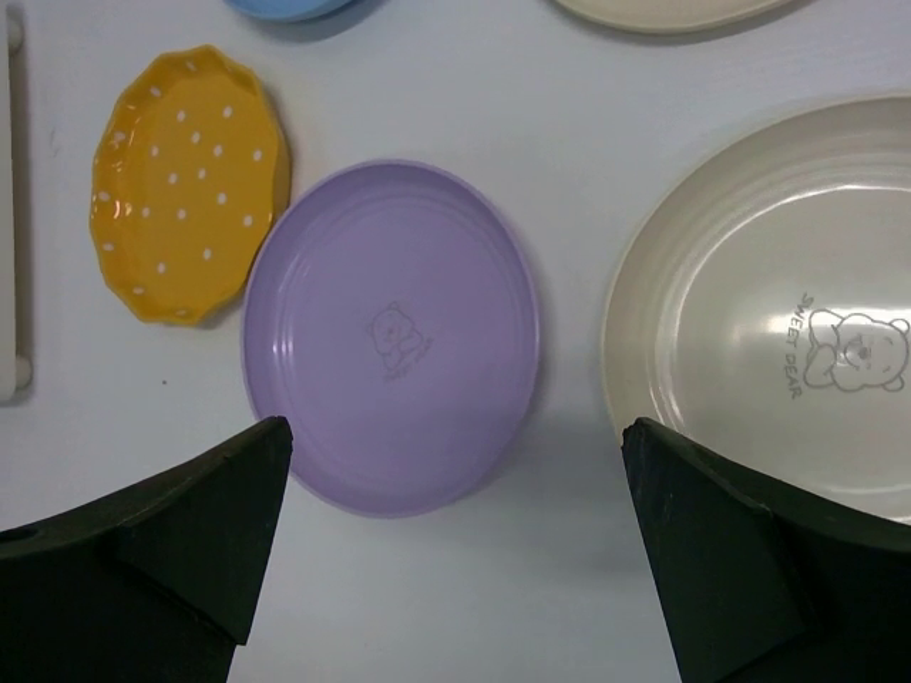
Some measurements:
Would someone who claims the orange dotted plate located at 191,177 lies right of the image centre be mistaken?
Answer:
Yes.
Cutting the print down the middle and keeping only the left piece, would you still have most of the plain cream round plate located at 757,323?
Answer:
No.
